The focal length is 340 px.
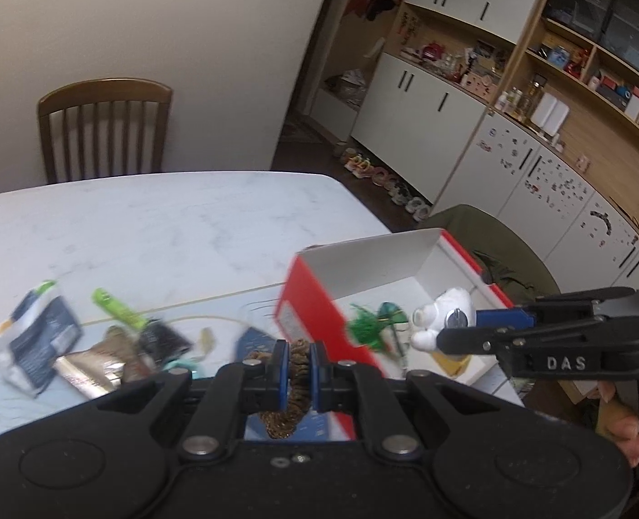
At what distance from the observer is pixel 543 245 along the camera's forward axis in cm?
164.0

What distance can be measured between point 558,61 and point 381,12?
1.709m

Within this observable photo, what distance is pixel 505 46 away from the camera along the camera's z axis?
1.687 metres

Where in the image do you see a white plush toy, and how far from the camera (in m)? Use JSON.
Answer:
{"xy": [443, 318], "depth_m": 0.221}

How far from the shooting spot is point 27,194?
1.346 ft

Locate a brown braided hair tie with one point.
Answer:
[294, 388]

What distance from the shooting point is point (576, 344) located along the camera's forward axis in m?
0.132

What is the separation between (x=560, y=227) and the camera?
1543 millimetres

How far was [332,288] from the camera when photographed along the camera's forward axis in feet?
1.474

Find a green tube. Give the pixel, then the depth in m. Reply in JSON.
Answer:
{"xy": [116, 306], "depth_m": 0.333}

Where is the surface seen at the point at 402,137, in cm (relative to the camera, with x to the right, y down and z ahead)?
(61.5, -89.3, 232.1)

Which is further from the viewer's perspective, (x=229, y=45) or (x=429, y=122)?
(x=429, y=122)

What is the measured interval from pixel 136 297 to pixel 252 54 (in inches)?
43.38

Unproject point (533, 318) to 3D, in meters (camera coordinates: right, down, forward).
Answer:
(0.157, 0.042, 0.209)

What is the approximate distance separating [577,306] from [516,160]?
1891 millimetres

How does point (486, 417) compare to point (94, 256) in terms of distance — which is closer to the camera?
point (486, 417)

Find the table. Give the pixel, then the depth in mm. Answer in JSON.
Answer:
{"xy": [127, 227], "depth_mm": 444}

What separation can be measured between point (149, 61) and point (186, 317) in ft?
3.270

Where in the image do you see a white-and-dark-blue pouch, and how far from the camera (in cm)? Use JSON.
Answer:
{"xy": [34, 340], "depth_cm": 24.0}

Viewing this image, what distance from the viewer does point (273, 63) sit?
117.0 cm

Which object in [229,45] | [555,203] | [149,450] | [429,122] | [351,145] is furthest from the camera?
[351,145]

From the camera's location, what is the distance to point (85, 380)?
244 millimetres

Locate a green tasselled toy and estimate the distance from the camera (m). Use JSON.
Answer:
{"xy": [377, 322], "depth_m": 0.421}
